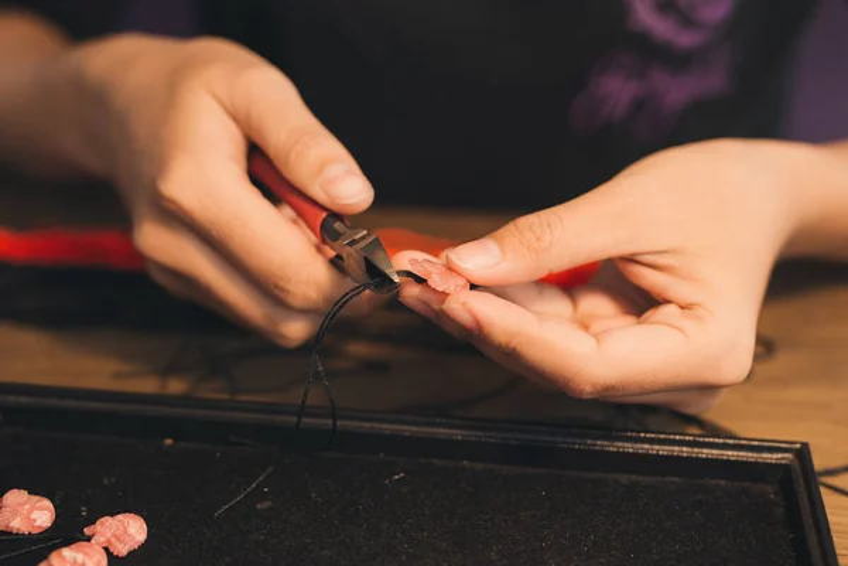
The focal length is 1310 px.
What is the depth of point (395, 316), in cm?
51.3
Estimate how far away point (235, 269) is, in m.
0.470
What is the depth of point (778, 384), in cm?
48.1
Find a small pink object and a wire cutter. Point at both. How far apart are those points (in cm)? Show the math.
Small pink object: at (119, 532), depth ≈ 39.6 cm
Wire cutter: at (330, 228), depth ≈ 43.3 cm
Gap across the image ≈ 11.2 cm
Depth gap = 43.3 - 39.6 = 3.7 cm
Total distance = √(gap across the image² + depth gap²) = √(11.2² + 3.7²) = 11.8 cm
